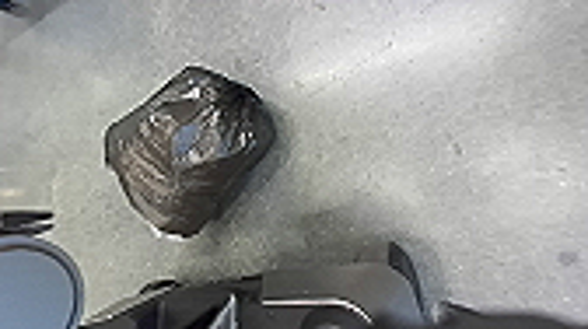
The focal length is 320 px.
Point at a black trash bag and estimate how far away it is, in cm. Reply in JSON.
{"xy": [187, 145], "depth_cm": 58.3}
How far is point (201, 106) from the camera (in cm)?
58.6
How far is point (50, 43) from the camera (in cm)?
125.6
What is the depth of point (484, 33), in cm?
54.4
